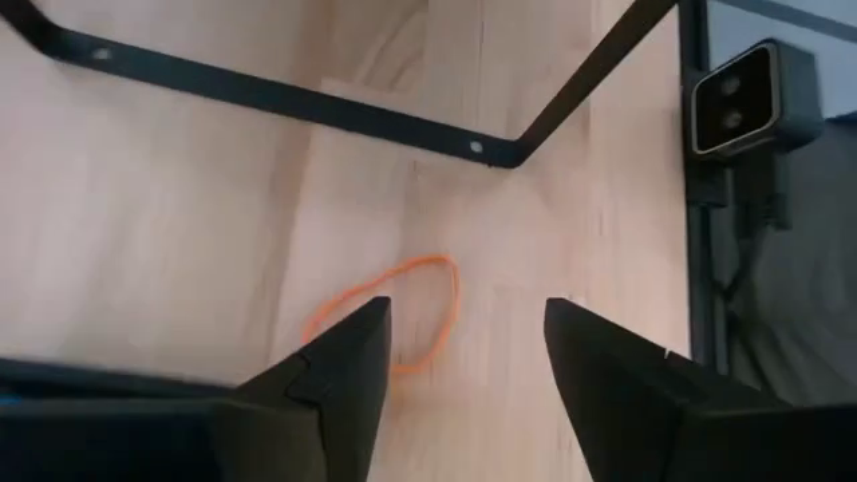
Question: Looking at this frame, how far are the fingertips from the black frame bar at (78, 48) (cm)? Leave out the unit.
Answer: 20.6

